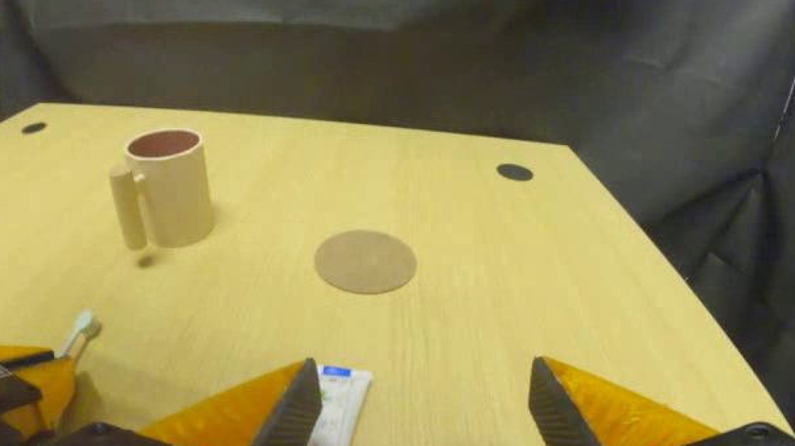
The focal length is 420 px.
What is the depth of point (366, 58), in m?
0.617
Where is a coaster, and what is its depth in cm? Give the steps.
Pixel: (362, 260)
Edge pixels: (314, 262), (415, 262)
Apparent span = 415 - 314 = 101 px
Real span ≈ 8.6 cm
Depth = focal length * real span / apparent span = 420 * 8.6 / 101 = 35.8 cm
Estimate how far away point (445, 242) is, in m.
0.401
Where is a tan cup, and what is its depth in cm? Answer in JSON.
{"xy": [174, 201], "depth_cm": 30.2}
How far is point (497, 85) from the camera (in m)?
0.646
